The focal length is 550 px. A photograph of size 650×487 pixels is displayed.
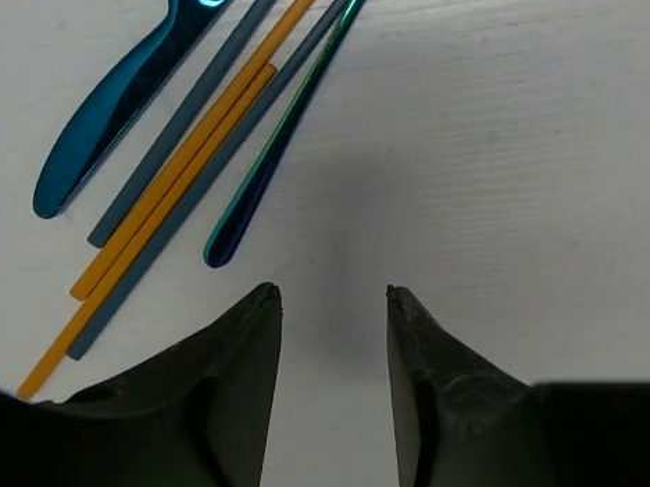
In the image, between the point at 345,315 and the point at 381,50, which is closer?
the point at 381,50

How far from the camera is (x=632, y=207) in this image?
0.203 metres

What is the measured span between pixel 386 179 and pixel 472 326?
74 millimetres

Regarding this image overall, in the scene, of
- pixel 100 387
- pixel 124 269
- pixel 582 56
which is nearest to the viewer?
pixel 100 387

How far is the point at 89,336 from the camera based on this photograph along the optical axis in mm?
244

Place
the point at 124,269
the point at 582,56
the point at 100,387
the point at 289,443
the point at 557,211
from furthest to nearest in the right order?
the point at 289,443 > the point at 124,269 > the point at 557,211 > the point at 582,56 > the point at 100,387

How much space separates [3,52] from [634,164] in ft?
0.773

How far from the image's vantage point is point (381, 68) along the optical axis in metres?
0.192

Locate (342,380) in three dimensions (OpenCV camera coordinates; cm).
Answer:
(0.8, 6.1, 24.5)

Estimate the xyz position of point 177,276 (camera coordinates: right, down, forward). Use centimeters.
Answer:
(-6.1, 1.4, 23.1)

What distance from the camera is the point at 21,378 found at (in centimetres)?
25.9

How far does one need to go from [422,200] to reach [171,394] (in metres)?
0.150

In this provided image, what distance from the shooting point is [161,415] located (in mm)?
64

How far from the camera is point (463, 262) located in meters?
0.218

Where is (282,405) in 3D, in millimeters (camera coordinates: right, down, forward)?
(-19, 75, 253)

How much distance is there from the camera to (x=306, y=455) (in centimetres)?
26.3

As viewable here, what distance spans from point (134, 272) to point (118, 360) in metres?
0.048

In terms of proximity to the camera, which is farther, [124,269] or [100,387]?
[124,269]

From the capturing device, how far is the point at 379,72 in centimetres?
19.2

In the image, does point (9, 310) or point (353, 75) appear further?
point (9, 310)

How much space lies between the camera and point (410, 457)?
0.303 ft

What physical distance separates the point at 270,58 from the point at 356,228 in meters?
0.071

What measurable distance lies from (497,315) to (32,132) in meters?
0.198
